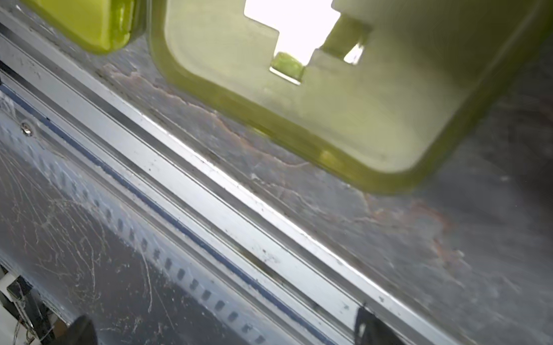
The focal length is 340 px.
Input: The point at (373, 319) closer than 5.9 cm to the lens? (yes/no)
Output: no
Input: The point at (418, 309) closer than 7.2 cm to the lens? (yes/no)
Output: no
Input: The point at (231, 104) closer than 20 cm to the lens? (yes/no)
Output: yes
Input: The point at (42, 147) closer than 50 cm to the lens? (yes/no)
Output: yes
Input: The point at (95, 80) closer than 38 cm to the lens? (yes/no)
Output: yes
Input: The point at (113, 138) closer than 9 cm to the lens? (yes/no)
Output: no
